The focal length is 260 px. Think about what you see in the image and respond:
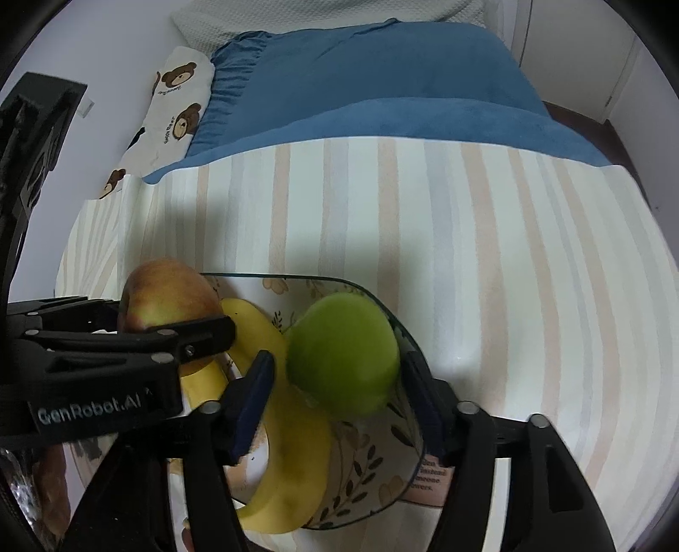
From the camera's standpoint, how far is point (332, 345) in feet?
0.340

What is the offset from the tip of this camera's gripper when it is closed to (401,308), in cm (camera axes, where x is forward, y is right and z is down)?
(1.5, 3.2, -2.6)

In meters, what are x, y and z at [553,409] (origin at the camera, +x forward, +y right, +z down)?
(0.099, 0.117, 0.067)

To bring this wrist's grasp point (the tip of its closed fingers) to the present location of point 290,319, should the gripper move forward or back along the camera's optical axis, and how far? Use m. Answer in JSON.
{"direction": "forward", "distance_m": 0.030}

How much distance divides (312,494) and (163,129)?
3.728ft

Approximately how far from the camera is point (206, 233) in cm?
18.6

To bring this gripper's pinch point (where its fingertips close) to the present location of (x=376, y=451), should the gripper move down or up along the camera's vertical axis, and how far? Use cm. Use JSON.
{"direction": "down", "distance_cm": 5.5}

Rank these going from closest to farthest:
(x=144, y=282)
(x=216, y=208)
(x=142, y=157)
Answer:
1. (x=144, y=282)
2. (x=216, y=208)
3. (x=142, y=157)

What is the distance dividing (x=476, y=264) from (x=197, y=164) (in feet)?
0.819

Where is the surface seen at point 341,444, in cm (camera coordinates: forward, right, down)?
(13.9, 0.0, 9.3)

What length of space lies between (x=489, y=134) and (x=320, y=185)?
142 millimetres

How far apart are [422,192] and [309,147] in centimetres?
9.1

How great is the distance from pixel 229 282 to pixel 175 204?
0.362ft

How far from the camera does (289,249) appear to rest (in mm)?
167

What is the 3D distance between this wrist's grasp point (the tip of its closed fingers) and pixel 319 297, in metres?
0.043

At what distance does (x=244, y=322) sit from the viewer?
15.3 cm

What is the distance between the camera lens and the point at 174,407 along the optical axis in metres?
0.071

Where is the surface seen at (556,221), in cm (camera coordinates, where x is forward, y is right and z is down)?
(12.6, 14.2, -4.5)

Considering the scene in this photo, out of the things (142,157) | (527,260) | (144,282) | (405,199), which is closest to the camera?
(144,282)

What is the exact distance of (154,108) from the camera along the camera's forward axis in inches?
26.16

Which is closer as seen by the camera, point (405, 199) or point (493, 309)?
point (493, 309)

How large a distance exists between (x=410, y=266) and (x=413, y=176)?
6.2cm

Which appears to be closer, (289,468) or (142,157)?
(289,468)

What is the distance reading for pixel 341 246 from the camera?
0.160m

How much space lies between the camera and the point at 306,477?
0.361 ft

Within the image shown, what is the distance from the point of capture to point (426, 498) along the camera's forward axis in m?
0.108
